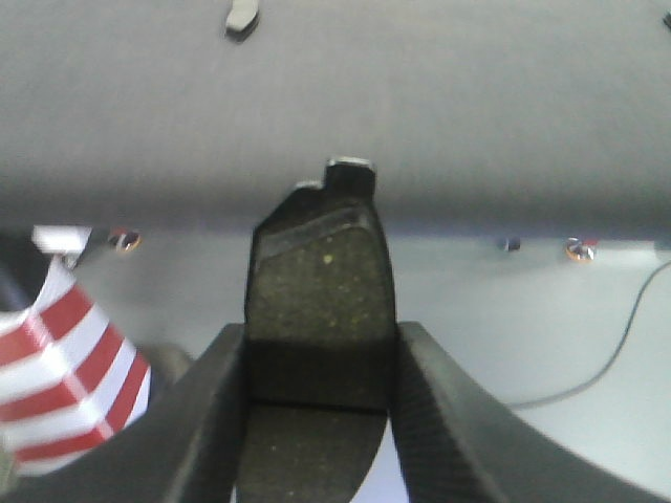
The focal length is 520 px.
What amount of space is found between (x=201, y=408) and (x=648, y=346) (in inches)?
60.38

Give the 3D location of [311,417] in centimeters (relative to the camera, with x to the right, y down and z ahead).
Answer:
(-0.2, 4.2, 11.7)

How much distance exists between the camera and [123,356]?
0.95 meters

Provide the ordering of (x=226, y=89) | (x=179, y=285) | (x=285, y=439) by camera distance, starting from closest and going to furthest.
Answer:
1. (x=285, y=439)
2. (x=226, y=89)
3. (x=179, y=285)

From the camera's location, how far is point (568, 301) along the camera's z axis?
1.41 metres

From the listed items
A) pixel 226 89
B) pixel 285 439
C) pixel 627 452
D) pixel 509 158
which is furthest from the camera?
pixel 627 452

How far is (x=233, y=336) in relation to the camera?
11.4 cm

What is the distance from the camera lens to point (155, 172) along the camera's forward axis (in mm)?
475

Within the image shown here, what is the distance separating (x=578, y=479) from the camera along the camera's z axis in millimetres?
62

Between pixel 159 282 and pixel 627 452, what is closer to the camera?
pixel 627 452

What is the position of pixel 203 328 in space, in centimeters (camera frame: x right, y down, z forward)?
(-30.0, 25.3, 131.9)

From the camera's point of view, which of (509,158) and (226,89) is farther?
(226,89)

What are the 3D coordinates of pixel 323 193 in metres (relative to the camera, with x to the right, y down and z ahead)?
(0.000, -0.008, 0.114)

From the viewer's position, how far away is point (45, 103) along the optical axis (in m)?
0.53

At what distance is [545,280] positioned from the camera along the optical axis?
57.43 inches

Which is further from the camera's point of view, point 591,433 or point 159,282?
point 159,282

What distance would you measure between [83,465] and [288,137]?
1.491 ft

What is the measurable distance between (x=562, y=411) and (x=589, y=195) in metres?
0.90

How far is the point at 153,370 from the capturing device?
1230 mm

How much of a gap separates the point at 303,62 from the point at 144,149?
8.49 inches

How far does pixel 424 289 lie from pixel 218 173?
105.3 centimetres

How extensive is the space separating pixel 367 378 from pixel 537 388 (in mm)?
1285

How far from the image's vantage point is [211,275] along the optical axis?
1434 mm
